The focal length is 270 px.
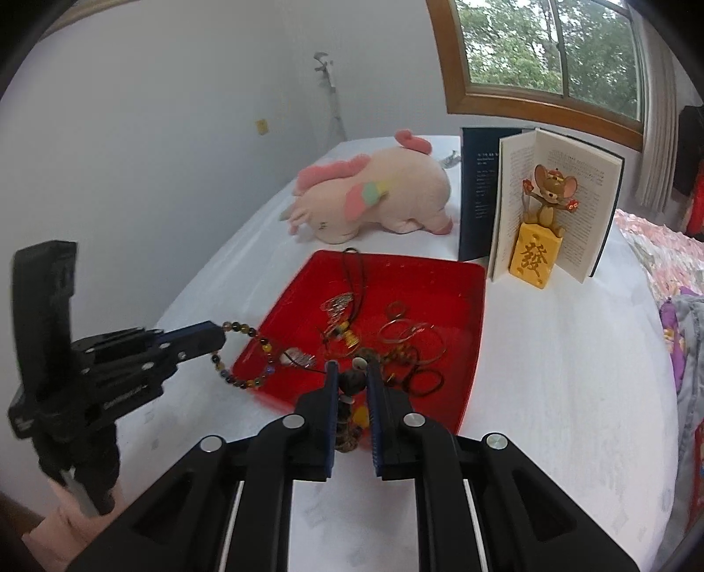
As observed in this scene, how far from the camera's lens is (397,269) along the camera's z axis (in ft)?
1.197

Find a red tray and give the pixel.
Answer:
(473,326)

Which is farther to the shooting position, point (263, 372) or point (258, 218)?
point (258, 218)

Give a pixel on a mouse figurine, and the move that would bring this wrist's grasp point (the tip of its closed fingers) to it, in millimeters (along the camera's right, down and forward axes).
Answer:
(544, 220), offset (263, -145, 161)

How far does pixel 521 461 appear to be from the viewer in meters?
0.051

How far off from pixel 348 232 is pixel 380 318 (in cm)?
19.7

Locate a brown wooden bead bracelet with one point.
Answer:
(352, 383)

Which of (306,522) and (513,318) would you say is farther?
(513,318)

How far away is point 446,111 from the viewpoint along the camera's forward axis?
1.322 meters

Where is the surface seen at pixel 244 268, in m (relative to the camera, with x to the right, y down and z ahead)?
(-0.230, -0.069, 0.550)

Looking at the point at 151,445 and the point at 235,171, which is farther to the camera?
the point at 235,171

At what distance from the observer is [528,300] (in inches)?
12.71

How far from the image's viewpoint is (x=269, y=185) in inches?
58.31

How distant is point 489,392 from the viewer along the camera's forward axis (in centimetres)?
25.5

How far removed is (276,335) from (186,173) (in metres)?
1.120

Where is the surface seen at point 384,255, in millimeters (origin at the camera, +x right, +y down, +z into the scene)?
(44, -59, 354)

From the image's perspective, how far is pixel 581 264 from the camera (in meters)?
0.302

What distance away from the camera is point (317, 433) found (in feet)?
0.247

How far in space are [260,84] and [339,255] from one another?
4.983 ft

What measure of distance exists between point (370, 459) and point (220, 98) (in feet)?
5.161
